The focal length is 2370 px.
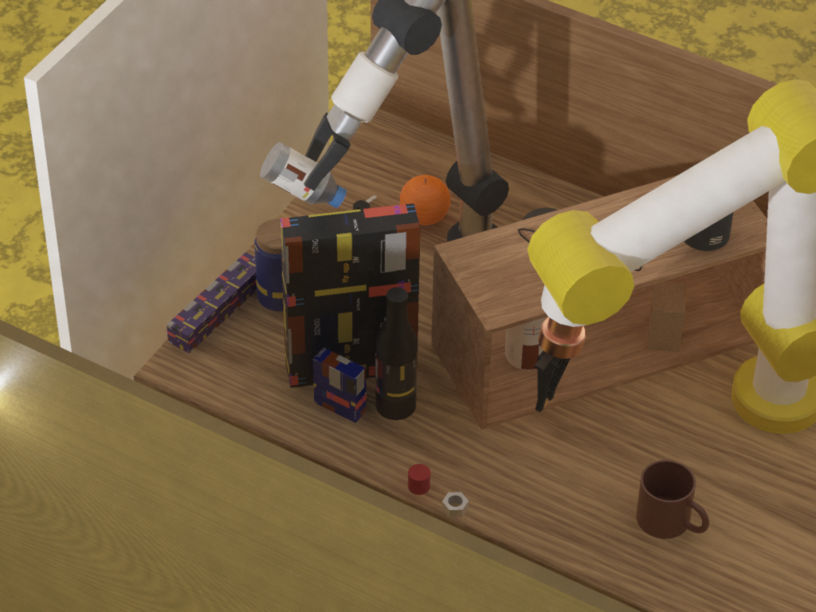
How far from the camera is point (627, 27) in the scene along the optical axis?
5.513m

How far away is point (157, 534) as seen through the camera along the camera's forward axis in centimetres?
300.4

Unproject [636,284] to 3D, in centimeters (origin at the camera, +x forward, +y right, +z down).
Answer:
(336.6, 32.4, -3.0)

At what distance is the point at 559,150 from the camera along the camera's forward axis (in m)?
3.784

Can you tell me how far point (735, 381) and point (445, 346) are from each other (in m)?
0.429

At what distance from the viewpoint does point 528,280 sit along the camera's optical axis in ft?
11.052

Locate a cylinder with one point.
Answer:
(419, 479)

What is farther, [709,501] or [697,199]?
[709,501]

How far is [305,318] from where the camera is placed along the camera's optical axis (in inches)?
133.85

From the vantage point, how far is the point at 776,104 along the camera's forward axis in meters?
3.083

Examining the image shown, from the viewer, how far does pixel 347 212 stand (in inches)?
131.07

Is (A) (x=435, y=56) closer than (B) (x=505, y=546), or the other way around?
(B) (x=505, y=546)

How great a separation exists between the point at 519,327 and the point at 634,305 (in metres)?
0.246

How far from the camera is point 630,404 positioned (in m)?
3.486

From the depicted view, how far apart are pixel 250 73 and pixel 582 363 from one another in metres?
0.705

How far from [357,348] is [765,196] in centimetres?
67.8

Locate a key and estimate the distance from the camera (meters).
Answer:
(363, 203), 3.774 meters

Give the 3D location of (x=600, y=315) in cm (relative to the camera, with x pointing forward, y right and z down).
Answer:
(310.9, 25.3, 1.3)

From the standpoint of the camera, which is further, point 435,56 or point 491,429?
point 435,56
